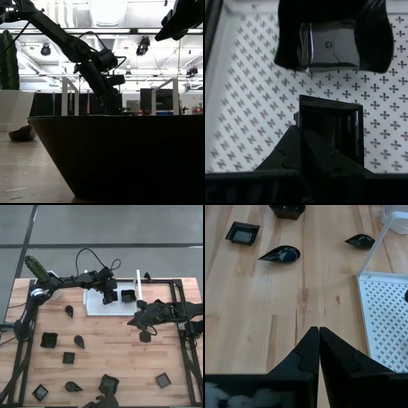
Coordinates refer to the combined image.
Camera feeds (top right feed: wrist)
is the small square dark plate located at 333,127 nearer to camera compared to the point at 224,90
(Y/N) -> Y
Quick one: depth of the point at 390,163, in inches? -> Around 6.0 inches.
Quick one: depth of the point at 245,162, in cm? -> Maybe 15.3 centimeters.
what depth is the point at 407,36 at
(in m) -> About 0.182 meters.
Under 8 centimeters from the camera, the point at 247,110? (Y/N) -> N
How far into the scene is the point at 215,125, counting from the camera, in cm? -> About 16.2 centimeters from the camera.
